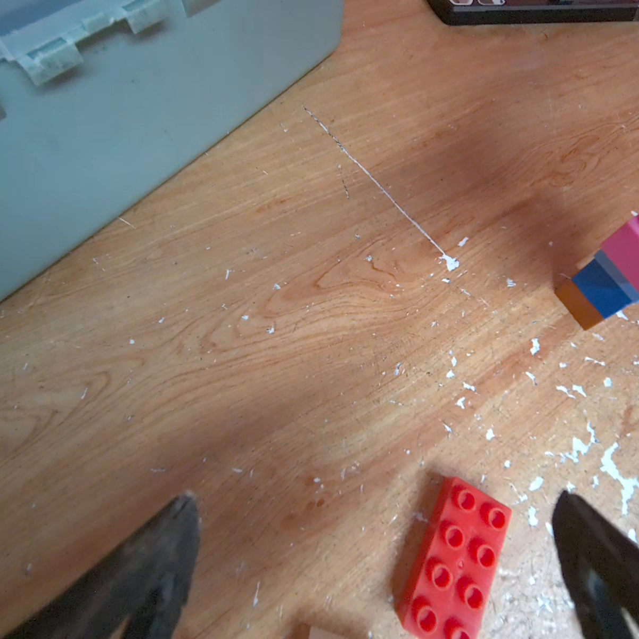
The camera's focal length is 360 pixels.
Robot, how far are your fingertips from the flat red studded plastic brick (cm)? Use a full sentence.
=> The flat red studded plastic brick is located 10.3 centimeters from the end effector's fingertips.
